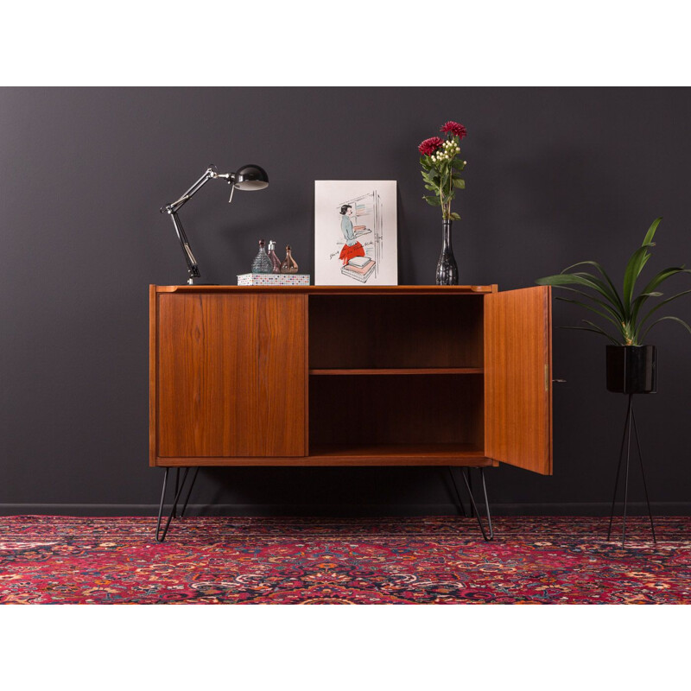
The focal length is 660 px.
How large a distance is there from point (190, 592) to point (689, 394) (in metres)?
2.56

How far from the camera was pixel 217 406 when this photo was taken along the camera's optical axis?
2799mm

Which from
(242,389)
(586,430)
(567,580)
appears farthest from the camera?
(586,430)

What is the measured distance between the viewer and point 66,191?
3.32 m

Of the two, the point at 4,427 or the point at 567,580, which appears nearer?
the point at 567,580

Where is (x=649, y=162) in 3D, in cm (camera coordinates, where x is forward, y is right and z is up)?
(334, 153, 92)

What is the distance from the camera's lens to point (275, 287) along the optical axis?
2.82 m

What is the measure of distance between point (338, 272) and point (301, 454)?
943 mm

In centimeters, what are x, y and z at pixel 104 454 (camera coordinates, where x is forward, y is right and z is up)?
(329, -120, -54)

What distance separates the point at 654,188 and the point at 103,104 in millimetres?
2806

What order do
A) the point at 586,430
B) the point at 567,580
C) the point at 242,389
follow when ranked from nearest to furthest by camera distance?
1. the point at 567,580
2. the point at 242,389
3. the point at 586,430

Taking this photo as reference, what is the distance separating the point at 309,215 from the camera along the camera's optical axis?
330 cm

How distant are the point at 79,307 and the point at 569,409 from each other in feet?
8.23

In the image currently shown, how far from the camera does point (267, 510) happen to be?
129 inches

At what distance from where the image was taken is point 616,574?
2.42 metres

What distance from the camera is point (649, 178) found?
3338mm

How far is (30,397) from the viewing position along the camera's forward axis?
3.30 metres

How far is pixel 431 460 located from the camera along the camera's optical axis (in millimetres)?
2838

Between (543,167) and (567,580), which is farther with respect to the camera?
(543,167)

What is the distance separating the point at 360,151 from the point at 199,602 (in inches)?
87.3

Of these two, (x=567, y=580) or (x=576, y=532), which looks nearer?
(x=567, y=580)

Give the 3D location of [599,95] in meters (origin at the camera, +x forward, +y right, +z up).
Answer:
(3.34, 1.28, 1.26)

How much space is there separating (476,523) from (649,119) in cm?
220
